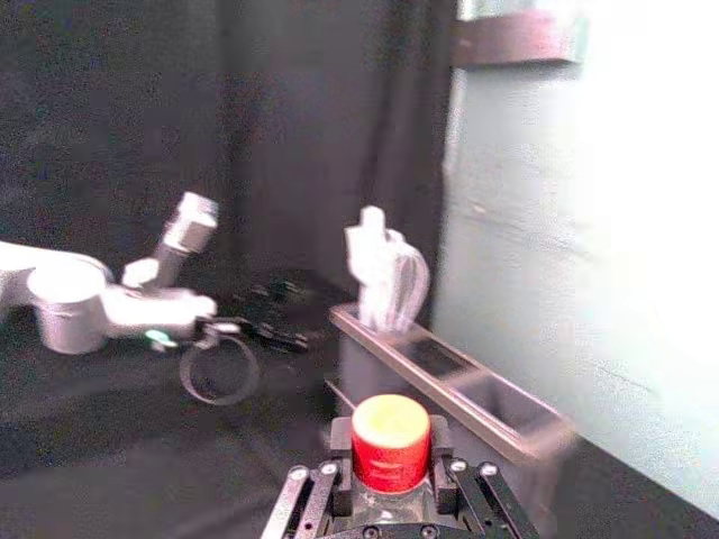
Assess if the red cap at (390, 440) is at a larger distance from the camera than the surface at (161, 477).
No
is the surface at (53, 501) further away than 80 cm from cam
No
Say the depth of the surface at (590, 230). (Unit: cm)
It's about 79.6 cm away.
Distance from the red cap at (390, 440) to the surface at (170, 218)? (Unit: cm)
Around 80.6 cm, point to point.
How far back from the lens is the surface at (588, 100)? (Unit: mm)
Around 766 mm.
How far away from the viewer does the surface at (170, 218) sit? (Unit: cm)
It's 84.8 cm away.
